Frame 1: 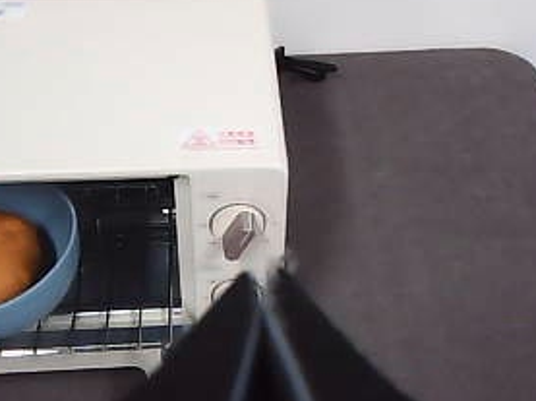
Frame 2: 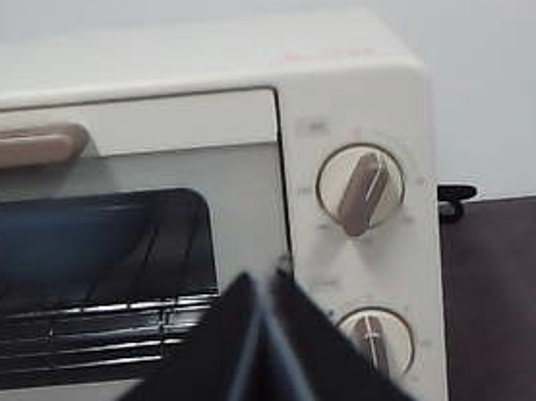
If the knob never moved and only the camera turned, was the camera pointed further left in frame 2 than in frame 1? yes
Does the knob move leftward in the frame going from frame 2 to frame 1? yes
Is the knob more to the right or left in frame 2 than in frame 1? right
